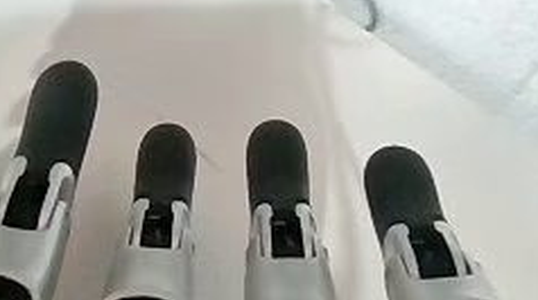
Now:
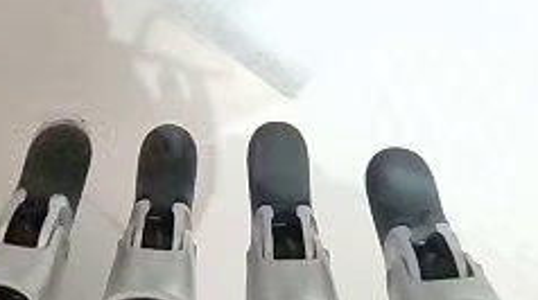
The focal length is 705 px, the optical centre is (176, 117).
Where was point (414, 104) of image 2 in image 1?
out of view
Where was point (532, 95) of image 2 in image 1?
out of view
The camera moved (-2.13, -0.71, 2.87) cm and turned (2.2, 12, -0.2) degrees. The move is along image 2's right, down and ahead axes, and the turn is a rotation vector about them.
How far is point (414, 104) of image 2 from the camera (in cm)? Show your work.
Match in image 1: out of view, so can't triangulate
Depth by eye ~ 55.5 cm
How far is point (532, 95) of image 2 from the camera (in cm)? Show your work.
Match in image 1: out of view, so can't triangulate
Depth by eye ~ 54.9 cm
